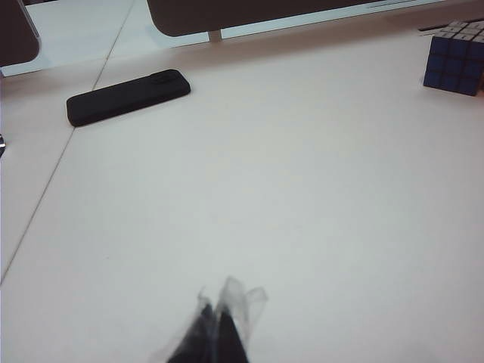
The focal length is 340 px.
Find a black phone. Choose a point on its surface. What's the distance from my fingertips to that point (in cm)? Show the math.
Where the fingertips would meet: at (214, 320), depth ≈ 9.5 cm
Black phone: at (98, 105), depth ≈ 45.5 cm
Ahead = object depth - fingertip depth = 45.5 - 9.5 = 36.0 cm
Right of the fingertips ≈ -18.8 cm
Down from the fingertips ≈ -13.9 cm
Total distance = √(ahead² + right² + down²) = √(36.0² + (-18.8)² + (-13.9)²) = 42.9 cm
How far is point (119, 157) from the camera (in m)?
0.37
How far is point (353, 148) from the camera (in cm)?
33.4
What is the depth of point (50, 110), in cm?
49.2
